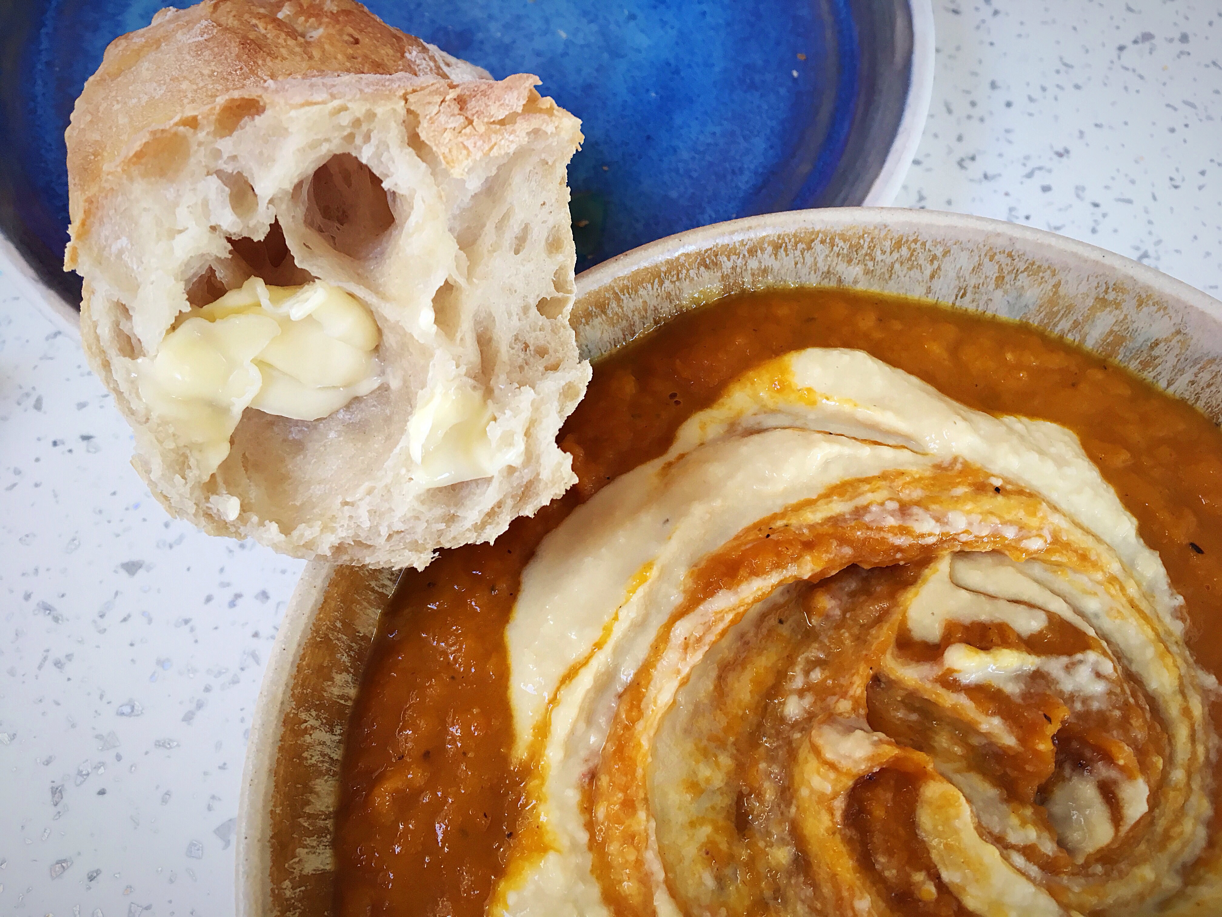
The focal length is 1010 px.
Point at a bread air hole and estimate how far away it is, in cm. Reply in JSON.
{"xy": [348, 206], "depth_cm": 15.1}
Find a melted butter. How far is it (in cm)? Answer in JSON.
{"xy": [259, 363], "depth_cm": 13.7}
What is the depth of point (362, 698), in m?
0.18
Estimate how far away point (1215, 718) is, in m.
0.18
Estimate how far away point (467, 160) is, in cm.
12.8
